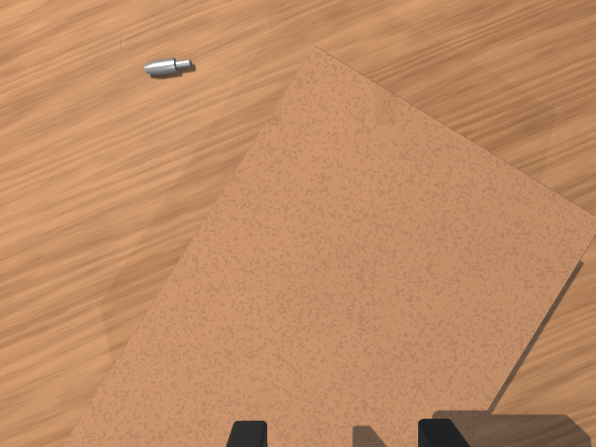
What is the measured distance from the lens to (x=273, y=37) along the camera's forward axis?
0.290 meters

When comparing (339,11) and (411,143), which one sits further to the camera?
(339,11)

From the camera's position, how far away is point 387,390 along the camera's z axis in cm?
21.3

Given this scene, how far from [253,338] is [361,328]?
0.189 ft

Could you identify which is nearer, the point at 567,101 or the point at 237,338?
the point at 237,338

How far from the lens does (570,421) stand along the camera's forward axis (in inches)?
10.96

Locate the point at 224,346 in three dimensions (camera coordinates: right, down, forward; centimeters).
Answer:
(-3.9, 6.6, 21.5)

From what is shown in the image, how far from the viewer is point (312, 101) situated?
21.8 centimetres

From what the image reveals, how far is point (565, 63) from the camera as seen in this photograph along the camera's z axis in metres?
0.285

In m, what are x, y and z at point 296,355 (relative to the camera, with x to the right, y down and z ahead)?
(-0.001, 0.070, 0.214)

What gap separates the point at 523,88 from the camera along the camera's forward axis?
0.935 feet

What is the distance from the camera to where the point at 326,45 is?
0.947 feet

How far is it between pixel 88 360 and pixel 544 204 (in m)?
0.308

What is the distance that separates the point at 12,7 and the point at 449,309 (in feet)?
1.187

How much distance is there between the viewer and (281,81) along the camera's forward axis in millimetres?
289

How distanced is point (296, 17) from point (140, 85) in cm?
12.3

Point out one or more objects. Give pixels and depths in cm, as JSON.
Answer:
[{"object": "plug", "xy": [166, 66], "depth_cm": 28.1}, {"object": "box", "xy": [345, 283], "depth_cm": 21.5}]
